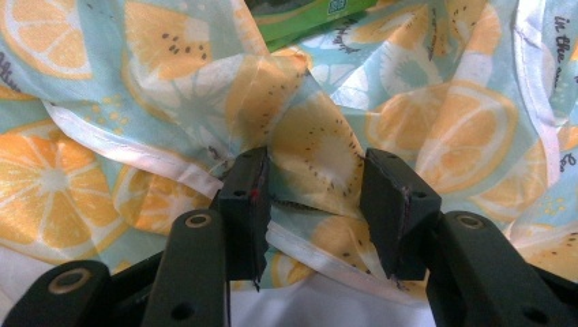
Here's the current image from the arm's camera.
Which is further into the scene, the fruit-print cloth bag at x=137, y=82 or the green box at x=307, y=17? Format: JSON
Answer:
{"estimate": "green box"}
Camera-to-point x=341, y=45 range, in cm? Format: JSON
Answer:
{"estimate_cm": 15.9}
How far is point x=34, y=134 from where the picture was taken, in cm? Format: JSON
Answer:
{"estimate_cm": 8.5}
